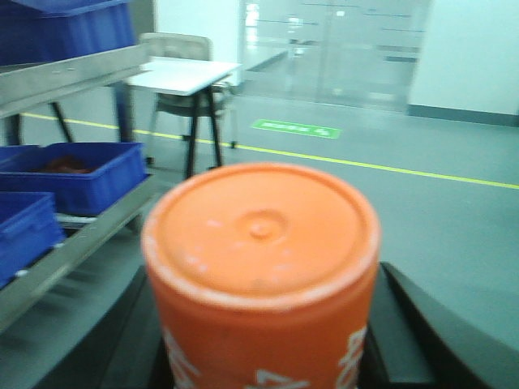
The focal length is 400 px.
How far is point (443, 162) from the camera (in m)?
2.809
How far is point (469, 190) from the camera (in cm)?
242.9
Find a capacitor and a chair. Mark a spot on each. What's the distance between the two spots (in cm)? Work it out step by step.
Capacitor: pixel (259, 252), depth ≈ 7.4 cm
Chair: pixel (166, 44), depth ≈ 231.0 cm
Offset in the image plane ≈ 95.3 cm
Depth offset = 231.0 − 7.4 = 223.6 cm
Distance = √(offset in the image plane² + depth offset²) = √(95.3² + 223.6²) = 243.1 cm
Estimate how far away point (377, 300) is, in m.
0.090
